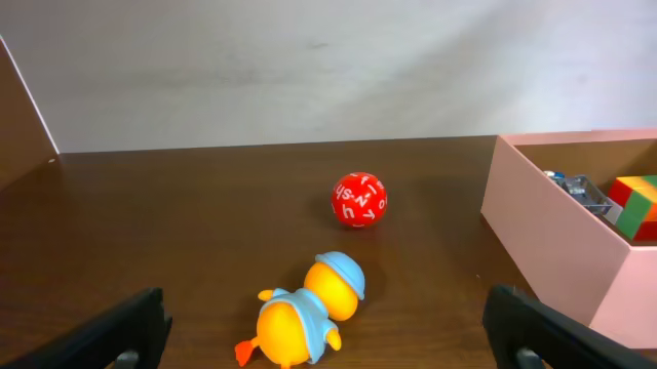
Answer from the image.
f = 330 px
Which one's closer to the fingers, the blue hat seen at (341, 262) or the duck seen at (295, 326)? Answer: The duck.
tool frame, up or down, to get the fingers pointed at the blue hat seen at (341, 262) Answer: Down.
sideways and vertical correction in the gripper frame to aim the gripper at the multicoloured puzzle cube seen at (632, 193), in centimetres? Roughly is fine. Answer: Right 32 centimeters, down 9 centimeters.
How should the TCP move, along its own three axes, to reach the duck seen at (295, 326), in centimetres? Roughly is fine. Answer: Left 2 centimeters, down 12 centimeters, forward 10 centimeters.
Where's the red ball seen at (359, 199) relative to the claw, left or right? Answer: Right.
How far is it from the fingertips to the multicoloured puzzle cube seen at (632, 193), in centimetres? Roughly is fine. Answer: 41 centimeters.
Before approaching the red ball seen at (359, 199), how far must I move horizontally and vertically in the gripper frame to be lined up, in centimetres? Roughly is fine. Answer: Right 3 centimeters, down 10 centimeters.
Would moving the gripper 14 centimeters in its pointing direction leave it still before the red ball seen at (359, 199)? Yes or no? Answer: Yes.
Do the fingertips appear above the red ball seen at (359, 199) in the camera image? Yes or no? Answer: No.
